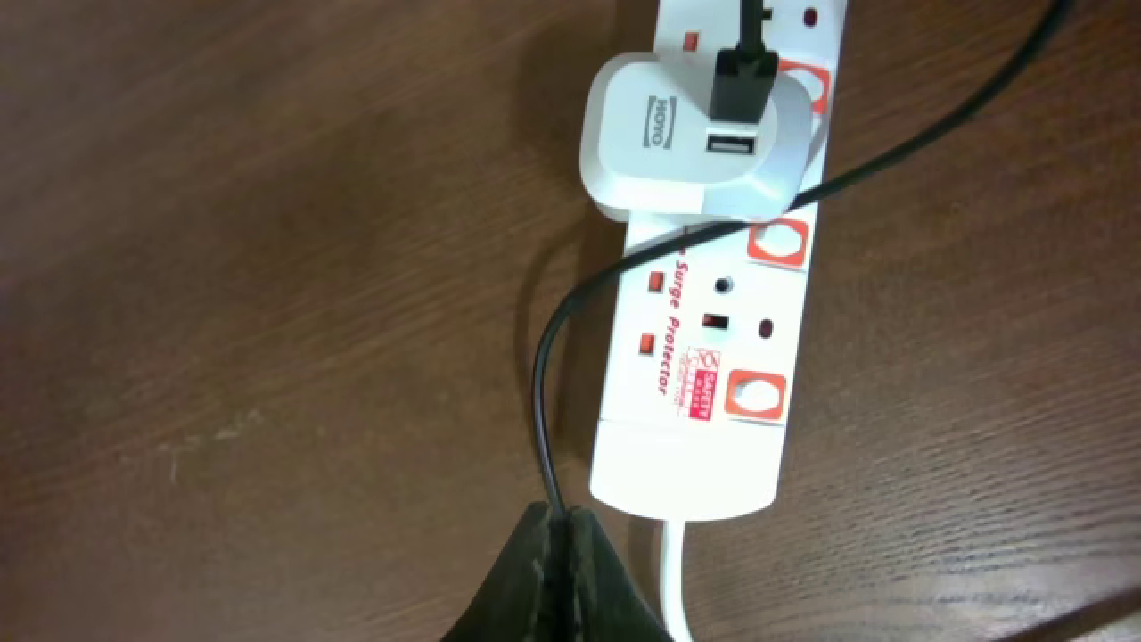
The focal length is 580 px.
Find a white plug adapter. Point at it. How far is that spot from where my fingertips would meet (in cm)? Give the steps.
Where the fingertips would meet: at (564, 532), depth ≈ 9.5 cm
White plug adapter: at (683, 166), depth ≈ 17.0 cm
Forward = object depth - fingertip depth = 17.0 - 9.5 = 7.5 cm
Right of the fingertips ≈ 3.5 cm
Down from the fingertips ≈ -8.0 cm
Total distance = √(forward² + right² + down²) = √(7.5² + 3.5² + (-8.0)²) = 11.5 cm
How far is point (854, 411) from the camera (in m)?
0.219
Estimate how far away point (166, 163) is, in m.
0.265
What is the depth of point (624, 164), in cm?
17.3
